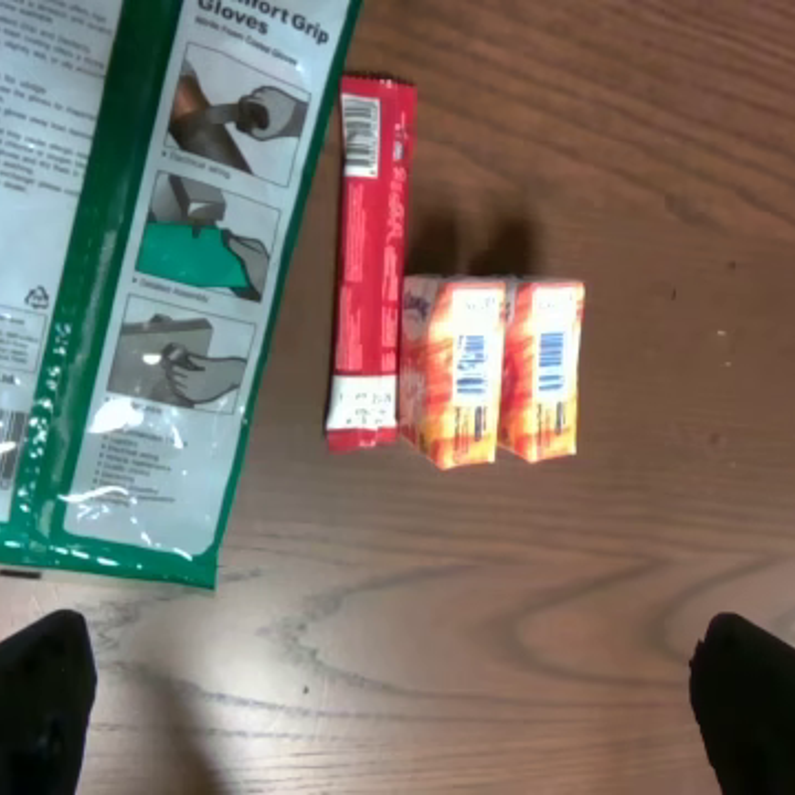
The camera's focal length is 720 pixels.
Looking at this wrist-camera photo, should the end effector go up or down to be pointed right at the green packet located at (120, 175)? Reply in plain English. Up in the wrist-cam view.
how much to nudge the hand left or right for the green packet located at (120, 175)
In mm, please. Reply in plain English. Close to 98 millimetres left.
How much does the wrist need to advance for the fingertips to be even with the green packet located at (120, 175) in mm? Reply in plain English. Looks like 201 millimetres.
